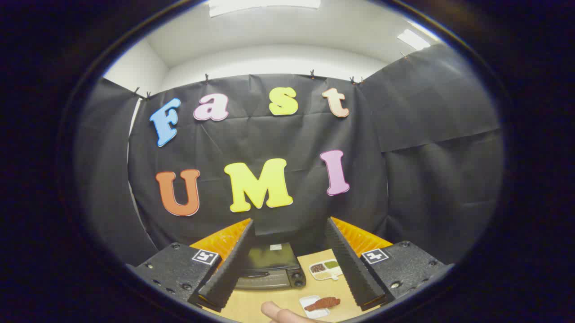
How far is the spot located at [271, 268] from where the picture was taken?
Relative to the camera, the spot located at [271, 268] sits at a depth of 36.7cm.
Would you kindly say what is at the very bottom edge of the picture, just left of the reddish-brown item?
It appears to be part of a person's finger.
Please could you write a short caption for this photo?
A fisheye view of two gripper jaws over a table, with colourful letters spelling "Fast UMI" on a black curtain.
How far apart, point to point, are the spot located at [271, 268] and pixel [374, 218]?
The vector from the spot located at [271, 268] to pixel [374, 218] has a length of 84.1cm.
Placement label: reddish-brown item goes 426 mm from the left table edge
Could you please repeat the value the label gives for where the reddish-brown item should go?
426 mm
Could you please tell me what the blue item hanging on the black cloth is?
It is a blue letter F.
